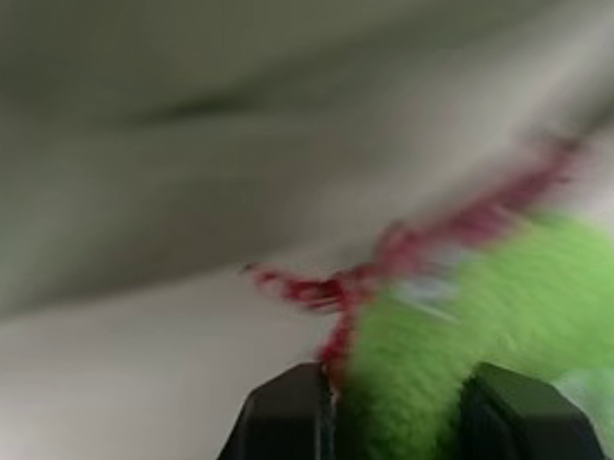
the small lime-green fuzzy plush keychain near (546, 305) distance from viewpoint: 95 millimetres
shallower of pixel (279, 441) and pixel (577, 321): pixel (279, 441)
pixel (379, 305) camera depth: 91 millimetres
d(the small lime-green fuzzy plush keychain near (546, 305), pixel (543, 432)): 24 millimetres
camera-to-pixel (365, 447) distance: 83 millimetres
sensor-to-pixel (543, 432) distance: 74 millimetres
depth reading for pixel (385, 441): 82 millimetres
